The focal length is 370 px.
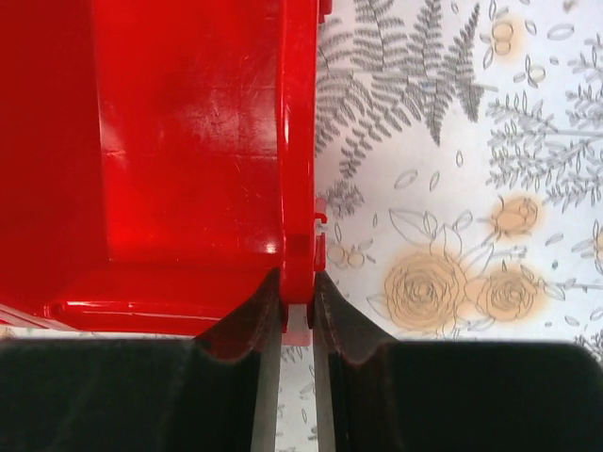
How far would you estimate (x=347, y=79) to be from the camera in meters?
0.17

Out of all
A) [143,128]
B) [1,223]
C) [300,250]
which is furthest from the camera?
[143,128]

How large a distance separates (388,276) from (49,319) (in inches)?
6.05

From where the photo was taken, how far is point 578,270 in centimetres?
17.8

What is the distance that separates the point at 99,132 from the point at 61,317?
9.0 cm

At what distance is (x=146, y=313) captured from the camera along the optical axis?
0.507ft

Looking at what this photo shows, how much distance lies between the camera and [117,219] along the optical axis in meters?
0.19

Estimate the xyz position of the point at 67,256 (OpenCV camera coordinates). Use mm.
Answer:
(-110, 12, 172)

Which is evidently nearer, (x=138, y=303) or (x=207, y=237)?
(x=138, y=303)

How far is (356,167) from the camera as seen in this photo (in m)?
0.18

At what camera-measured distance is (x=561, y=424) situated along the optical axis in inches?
1.16

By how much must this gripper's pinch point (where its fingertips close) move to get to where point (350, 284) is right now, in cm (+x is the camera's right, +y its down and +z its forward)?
(2.6, 0.9, 3.9)

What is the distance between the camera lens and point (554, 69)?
163 mm

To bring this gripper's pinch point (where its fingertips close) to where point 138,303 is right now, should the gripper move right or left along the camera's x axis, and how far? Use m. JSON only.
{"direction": "left", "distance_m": 0.067}

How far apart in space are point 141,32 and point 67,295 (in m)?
0.12

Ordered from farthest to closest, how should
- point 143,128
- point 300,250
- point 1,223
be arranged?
point 143,128, point 1,223, point 300,250

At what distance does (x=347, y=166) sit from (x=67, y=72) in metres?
0.14

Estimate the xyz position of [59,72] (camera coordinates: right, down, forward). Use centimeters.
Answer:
(-11.1, -7.2, 16.7)

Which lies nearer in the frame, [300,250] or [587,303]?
[300,250]

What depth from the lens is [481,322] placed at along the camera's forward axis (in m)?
0.19

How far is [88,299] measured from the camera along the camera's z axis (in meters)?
0.16

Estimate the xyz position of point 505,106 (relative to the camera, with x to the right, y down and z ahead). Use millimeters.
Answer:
(93, -56, 167)

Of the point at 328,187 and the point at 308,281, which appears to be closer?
the point at 308,281

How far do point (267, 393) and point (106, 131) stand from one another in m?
0.16

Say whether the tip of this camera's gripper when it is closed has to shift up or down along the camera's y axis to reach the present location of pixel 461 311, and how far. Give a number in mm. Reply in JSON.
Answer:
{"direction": "down", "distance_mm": 22}

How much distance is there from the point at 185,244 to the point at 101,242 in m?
0.04

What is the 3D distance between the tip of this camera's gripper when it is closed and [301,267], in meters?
0.04
